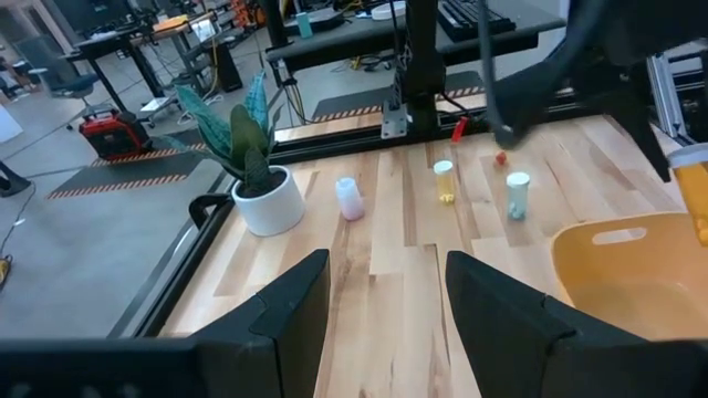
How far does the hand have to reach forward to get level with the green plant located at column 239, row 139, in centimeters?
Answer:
37.0 centimeters
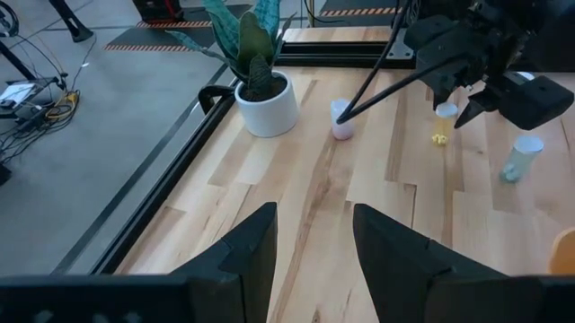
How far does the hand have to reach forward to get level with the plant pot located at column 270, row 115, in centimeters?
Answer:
37.4 centimeters
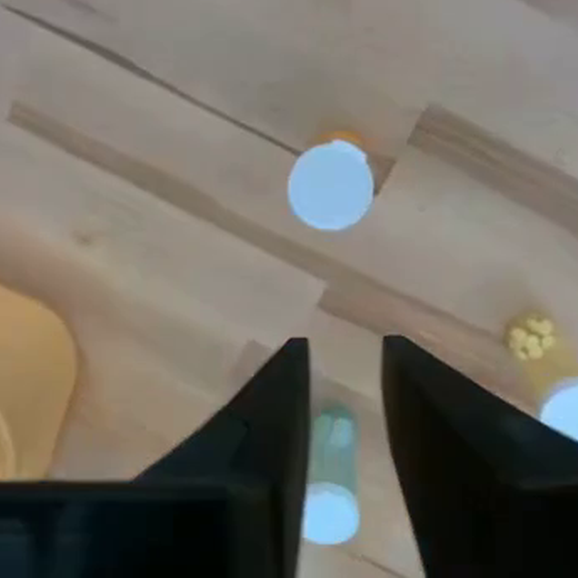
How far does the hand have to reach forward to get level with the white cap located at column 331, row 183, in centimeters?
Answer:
7.2 centimeters
